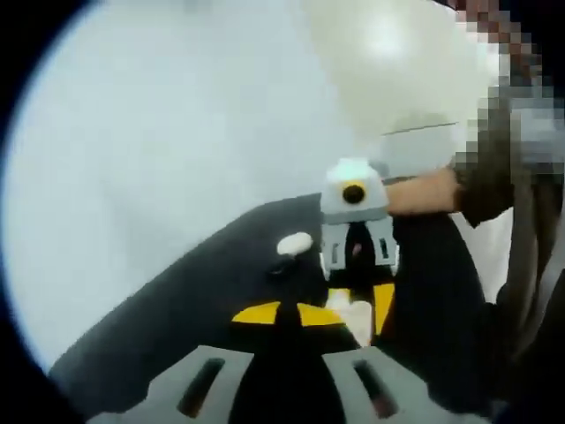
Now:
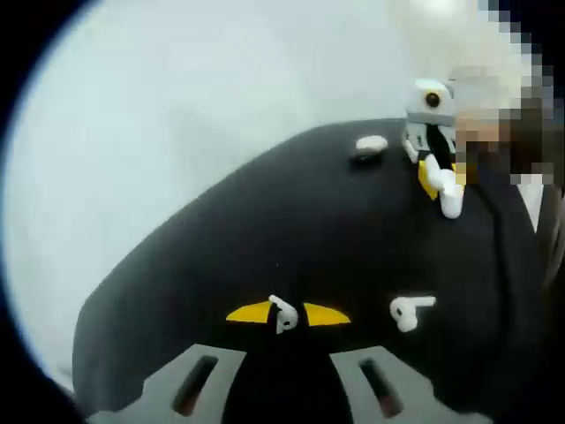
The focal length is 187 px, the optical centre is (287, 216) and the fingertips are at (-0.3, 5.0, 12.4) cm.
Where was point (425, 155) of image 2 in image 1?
[337, 275]
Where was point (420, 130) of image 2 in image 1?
[340, 235]
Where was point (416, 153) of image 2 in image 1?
[327, 273]
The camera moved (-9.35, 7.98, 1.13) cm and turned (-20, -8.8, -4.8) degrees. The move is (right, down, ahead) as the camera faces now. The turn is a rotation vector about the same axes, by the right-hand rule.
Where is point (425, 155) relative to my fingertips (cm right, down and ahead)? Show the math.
In image 1: (337, 275)
Lens distortion: too large to triangulate
Estimated depth ≈ 18.0 cm
Right of the camera ≈ 17.5 cm
Down from the camera ≈ -7.7 cm
From the fingertips = (right, down, depth) - fingertips = (17.5, -7.7, 18.0) - (-0.3, 5.0, 12.4) = (17.8, -12.7, 5.6) cm
Between the fingers? no
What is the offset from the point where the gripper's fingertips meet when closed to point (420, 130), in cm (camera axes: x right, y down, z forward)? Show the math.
In image 1: (340, 235)
Lens distortion: too large to triangulate
Estimated depth ≈ 19.6 cm
Right of the camera ≈ 19.0 cm
Down from the camera ≈ -12.3 cm
From the fingertips = (right, down, depth) - fingertips = (19.0, -12.3, 19.6) - (-0.3, 5.0, 12.4) = (19.3, -17.3, 7.2) cm
Between the fingers? no
